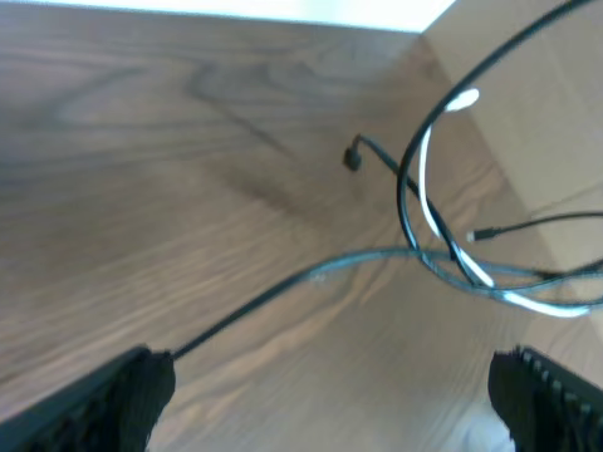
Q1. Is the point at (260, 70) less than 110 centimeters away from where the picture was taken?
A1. Yes

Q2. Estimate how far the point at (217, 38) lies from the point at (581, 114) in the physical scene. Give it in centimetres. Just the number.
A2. 58.1

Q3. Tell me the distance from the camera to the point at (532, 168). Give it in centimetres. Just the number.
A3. 71.4

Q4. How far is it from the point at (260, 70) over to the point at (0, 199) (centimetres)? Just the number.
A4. 28.8

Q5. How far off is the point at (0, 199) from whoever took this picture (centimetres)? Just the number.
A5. 27.4

